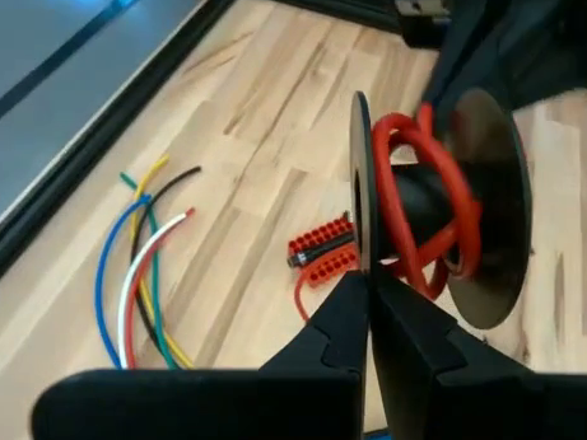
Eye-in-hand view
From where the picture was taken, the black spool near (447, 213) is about 4.7 in away.
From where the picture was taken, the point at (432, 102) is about 5.9 in away.
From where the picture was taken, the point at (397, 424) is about 3.0 in away.
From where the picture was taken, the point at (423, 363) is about 2.4 in away.
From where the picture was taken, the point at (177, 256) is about 15.0 in away.
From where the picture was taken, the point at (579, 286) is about 14.5 in away.
